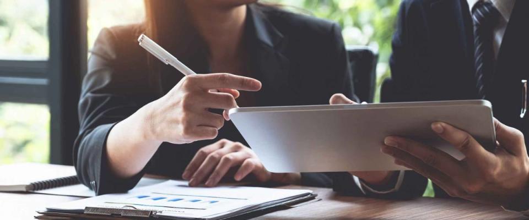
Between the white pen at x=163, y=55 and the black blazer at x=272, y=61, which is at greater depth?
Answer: The black blazer.
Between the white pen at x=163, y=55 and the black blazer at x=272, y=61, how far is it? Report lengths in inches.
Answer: 14.7 inches.
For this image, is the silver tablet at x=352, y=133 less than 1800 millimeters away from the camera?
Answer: Yes.
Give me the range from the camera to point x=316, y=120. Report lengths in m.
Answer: 0.949 meters.
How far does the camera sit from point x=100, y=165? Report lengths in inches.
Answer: 45.3 inches.
